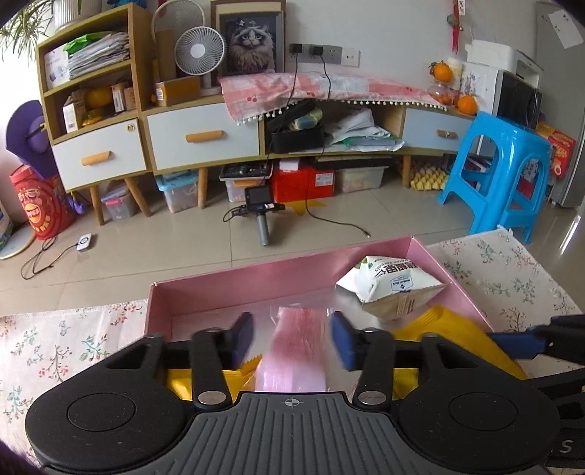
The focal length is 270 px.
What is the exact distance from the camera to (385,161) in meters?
1.023

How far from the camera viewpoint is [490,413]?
4.3 centimetres

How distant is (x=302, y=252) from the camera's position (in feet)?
2.701

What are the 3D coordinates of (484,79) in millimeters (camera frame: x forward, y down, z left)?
(849, -817, -899)

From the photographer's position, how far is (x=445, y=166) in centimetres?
116.6

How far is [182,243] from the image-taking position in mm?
849

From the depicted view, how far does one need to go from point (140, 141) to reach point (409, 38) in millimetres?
1224

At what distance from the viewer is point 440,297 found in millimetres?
224

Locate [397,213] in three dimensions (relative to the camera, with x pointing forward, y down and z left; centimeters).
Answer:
(99.3, -15.0, -40.0)

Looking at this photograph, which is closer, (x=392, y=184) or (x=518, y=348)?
(x=518, y=348)

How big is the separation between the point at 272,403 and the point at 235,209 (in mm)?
928

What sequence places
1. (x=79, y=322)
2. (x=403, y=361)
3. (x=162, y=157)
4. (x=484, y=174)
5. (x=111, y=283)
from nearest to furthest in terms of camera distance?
(x=403, y=361), (x=79, y=322), (x=111, y=283), (x=162, y=157), (x=484, y=174)

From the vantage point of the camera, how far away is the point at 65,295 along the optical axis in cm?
64.3

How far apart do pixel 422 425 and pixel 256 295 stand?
207 mm

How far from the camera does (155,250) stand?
0.821 meters

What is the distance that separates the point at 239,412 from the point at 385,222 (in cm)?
96.5

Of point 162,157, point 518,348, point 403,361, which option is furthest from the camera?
point 162,157

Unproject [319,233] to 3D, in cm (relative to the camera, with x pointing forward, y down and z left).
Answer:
(89.1, -6.3, -8.5)

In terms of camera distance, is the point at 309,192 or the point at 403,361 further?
the point at 309,192

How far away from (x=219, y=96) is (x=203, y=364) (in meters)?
0.873

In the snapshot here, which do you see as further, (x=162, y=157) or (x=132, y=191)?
(x=132, y=191)

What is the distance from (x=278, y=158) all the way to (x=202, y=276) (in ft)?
2.589

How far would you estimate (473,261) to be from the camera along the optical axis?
0.299m
